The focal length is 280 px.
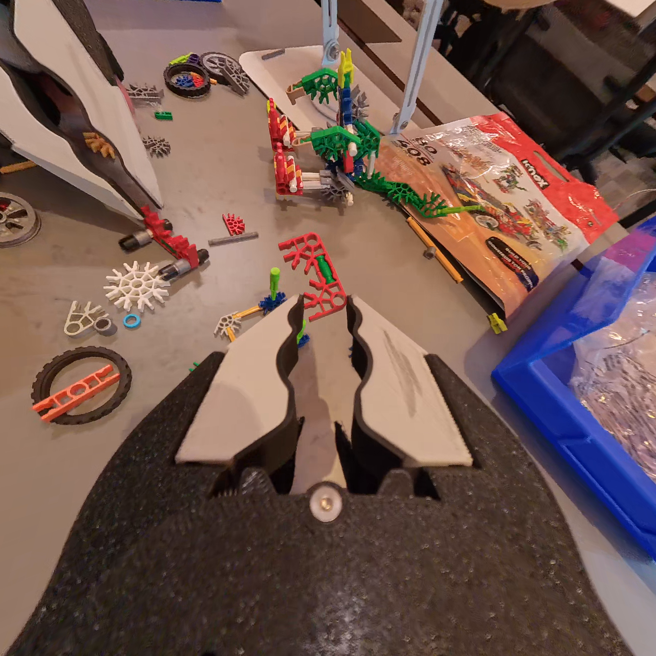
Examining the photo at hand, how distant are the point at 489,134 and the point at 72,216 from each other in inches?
20.58

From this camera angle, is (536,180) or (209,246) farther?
(536,180)

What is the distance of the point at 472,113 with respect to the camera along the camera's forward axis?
0.438m

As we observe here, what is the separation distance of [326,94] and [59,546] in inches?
13.47

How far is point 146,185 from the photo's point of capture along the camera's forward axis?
0.178 m

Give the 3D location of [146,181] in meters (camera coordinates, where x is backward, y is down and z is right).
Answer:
(-0.178, -0.095, -0.118)

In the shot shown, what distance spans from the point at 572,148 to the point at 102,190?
1.393m

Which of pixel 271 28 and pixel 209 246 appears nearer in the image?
pixel 209 246

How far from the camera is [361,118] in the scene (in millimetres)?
223

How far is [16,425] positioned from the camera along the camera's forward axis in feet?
0.484

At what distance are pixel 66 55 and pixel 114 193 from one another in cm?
6.5

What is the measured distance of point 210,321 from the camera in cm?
19.8

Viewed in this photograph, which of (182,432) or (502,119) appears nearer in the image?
(182,432)

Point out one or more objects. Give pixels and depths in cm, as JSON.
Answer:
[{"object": "red frame panel", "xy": [312, 262], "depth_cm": 15.4}, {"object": "yellow-rod square", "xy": [248, 312], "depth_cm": 20.3}, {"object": "blue bin", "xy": [568, 408], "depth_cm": 18.6}]

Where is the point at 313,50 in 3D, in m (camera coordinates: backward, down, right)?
(-0.373, -0.376, -0.019)

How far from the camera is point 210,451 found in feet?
0.211

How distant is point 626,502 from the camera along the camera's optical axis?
18.8cm

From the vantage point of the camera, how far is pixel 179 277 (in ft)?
0.670
